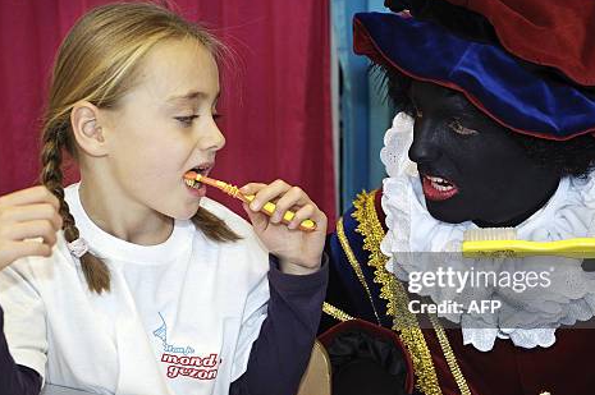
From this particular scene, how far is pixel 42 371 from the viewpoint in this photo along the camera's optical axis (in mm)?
1097

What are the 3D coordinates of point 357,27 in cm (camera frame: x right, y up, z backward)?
(9, 26, -132)

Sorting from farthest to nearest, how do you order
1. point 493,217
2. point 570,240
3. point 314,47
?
1. point 314,47
2. point 493,217
3. point 570,240

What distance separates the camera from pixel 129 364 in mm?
1175

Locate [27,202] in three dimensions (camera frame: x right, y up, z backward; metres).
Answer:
(-0.29, -0.01, -0.95)

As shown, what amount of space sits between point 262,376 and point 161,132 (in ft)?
1.24

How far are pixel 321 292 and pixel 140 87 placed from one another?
39 cm

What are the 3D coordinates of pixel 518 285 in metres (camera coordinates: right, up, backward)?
(0.32, -0.13, -1.24)

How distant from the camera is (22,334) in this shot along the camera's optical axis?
112 centimetres

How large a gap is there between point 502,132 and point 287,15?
3.10 feet

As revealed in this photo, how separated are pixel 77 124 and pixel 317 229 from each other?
0.37 m

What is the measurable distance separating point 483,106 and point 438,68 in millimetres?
86

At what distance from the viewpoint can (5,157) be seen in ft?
7.93

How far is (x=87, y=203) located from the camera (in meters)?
1.28

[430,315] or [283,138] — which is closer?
[430,315]

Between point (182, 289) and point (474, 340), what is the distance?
44 cm

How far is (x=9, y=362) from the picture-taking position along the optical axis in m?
1.03

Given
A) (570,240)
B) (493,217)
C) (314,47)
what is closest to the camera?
(570,240)

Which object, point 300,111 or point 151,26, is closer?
point 151,26

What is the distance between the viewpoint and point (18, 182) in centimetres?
242

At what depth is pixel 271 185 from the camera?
1.19 metres

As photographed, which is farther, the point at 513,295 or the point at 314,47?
the point at 314,47

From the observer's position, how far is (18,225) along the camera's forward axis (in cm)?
93
